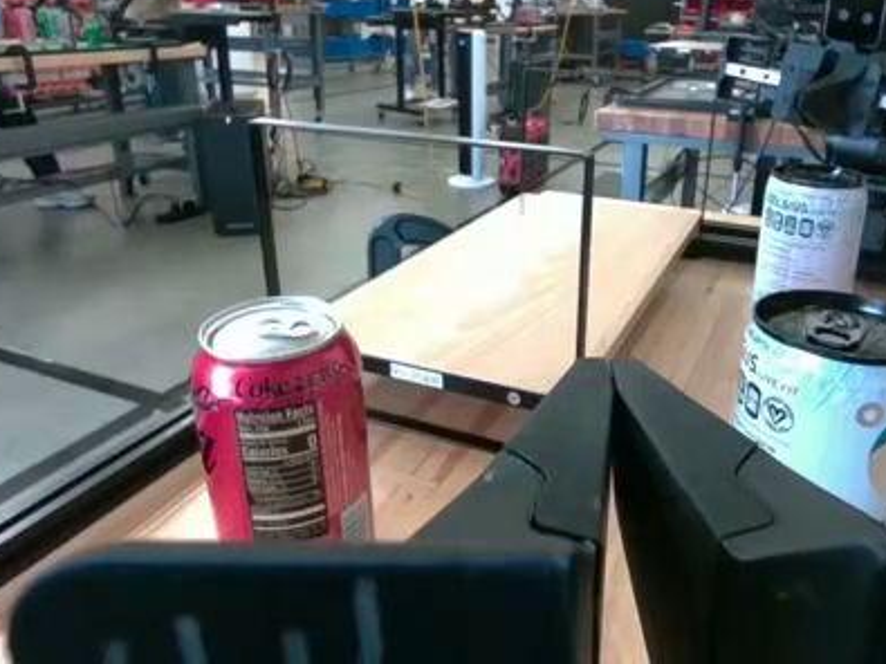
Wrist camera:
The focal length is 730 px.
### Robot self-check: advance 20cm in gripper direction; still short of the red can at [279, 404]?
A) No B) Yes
A)

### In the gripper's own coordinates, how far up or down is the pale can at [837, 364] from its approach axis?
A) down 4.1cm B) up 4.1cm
A)

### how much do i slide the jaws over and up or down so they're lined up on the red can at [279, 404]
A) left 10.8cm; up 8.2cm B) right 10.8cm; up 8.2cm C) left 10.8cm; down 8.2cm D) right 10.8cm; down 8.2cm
C)

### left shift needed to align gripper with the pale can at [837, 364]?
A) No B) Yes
A)

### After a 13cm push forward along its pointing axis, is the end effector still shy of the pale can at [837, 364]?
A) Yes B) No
B)

